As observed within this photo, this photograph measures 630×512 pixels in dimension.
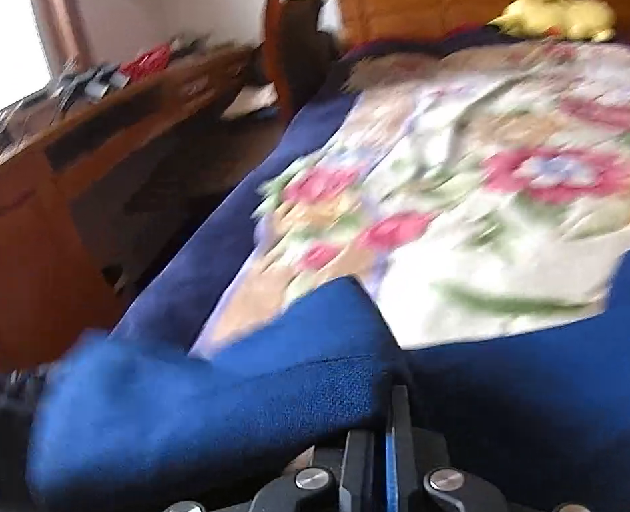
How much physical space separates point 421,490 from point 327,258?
339mm

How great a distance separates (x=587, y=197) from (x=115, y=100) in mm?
1125

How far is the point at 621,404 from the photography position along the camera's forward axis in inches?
5.52

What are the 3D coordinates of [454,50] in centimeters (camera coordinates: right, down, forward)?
(42.9, -69.2, 118.7)

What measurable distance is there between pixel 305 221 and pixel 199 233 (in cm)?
15.6

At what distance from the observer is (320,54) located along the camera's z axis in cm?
120.3

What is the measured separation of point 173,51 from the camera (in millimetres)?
1627

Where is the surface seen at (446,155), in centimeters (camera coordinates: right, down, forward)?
(18.1, -14.4, 54.9)

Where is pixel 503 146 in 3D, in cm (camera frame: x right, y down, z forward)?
(26.5, -16.5, 53.8)

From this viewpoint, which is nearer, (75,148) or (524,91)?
(524,91)

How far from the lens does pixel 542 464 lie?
0.143 meters

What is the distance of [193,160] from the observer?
120.9cm

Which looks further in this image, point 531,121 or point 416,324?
point 531,121

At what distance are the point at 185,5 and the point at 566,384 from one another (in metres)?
2.091

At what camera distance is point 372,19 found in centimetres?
141.5

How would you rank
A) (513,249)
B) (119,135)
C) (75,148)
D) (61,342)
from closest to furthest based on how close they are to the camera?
(513,249) → (61,342) → (75,148) → (119,135)

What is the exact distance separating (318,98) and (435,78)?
322mm

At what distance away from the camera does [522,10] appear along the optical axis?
108.6 cm

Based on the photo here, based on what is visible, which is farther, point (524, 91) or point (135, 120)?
point (135, 120)

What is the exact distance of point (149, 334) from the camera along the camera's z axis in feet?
1.248

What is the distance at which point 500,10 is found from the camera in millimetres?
1243

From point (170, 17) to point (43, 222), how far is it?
144.6 cm

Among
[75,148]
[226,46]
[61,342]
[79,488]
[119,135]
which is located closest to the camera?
[79,488]
